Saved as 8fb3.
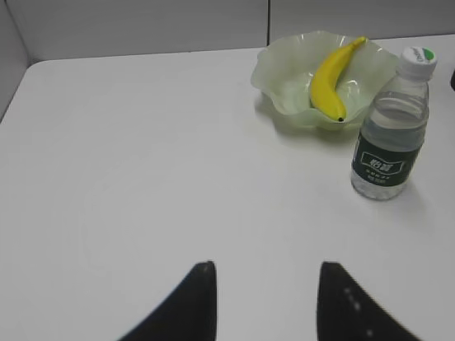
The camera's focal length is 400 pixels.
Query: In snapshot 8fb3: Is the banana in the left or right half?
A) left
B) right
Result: B
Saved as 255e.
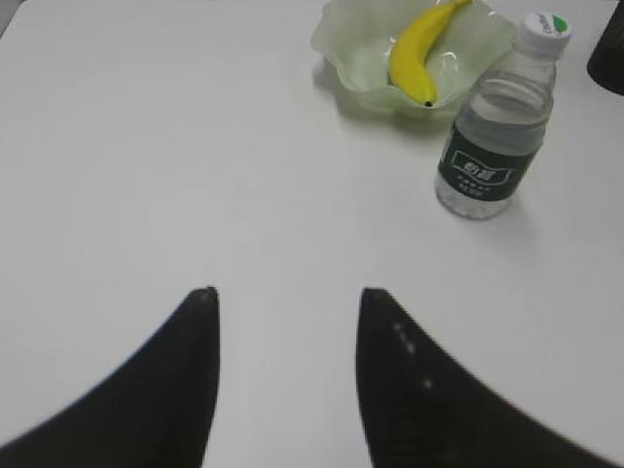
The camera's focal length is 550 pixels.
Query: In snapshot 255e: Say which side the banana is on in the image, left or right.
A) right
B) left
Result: A
